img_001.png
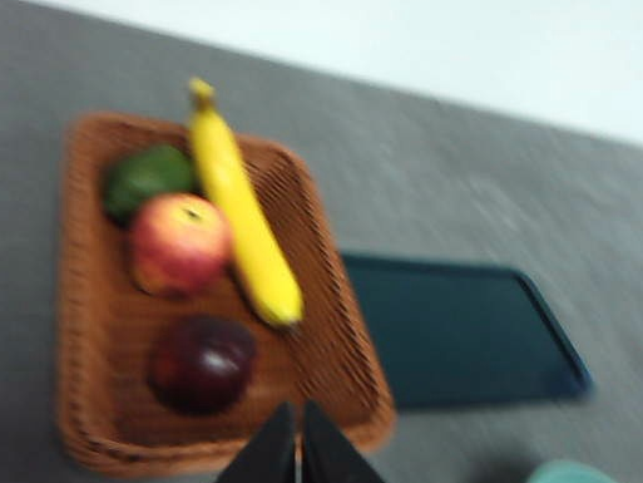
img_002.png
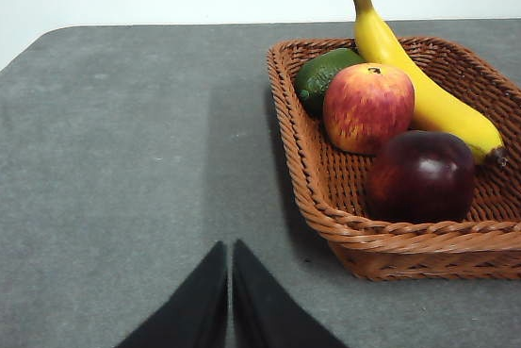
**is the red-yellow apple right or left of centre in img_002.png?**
right

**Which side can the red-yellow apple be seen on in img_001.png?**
left

